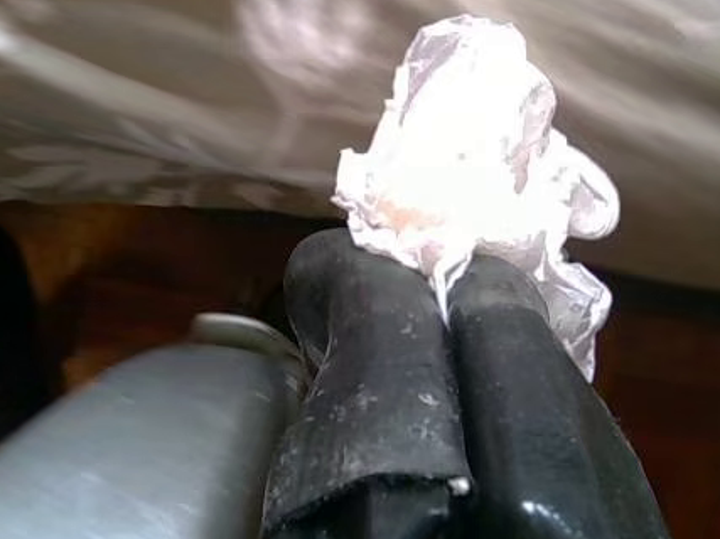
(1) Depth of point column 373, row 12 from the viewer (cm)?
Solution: About 20 cm
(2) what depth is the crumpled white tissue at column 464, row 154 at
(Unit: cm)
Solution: About 9 cm
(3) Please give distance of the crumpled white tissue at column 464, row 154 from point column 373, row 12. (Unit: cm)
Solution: About 12 cm
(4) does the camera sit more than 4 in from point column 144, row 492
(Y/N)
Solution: Y
